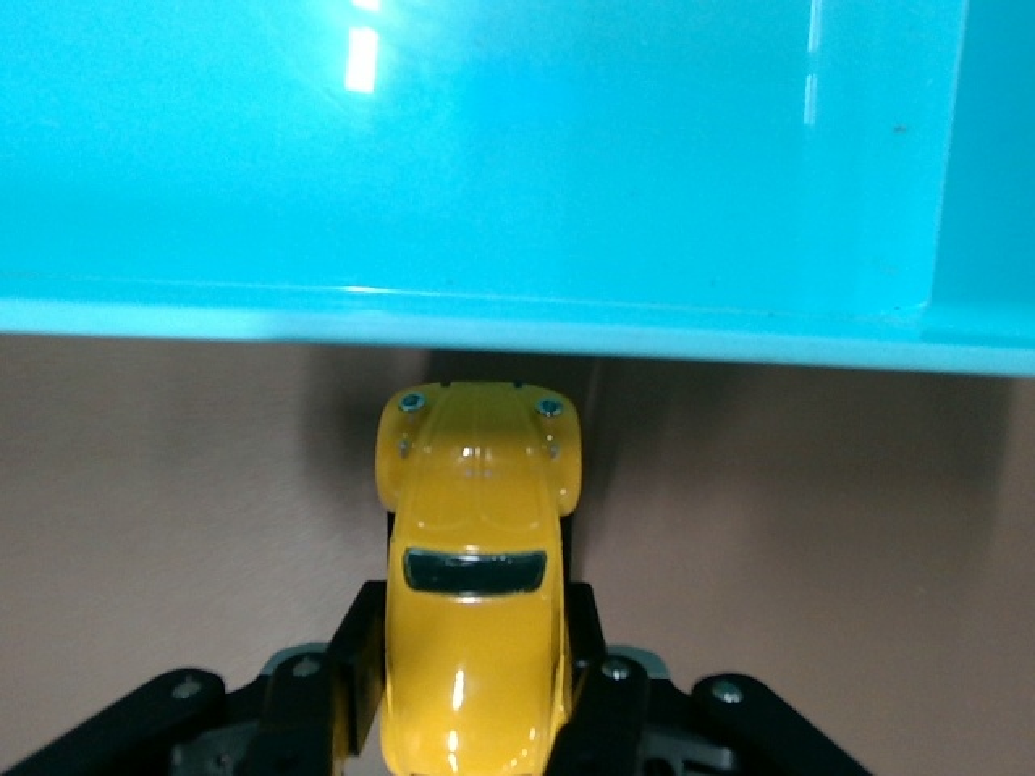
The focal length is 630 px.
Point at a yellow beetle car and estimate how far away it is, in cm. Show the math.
Location: (479, 459)
Opposite edges: (388, 579), (563, 579)
Size in the image = 563 - 388 = 175 px
Real size ≈ 3.7 cm
Distance from the camera = focal length · real size / size in the image = 630 · 3.7 / 175 = 13.3 cm
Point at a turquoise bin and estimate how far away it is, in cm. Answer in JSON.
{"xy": [788, 181], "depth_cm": 19.4}
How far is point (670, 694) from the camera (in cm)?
11.7
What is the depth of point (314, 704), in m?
0.106
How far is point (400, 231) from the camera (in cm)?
18.4
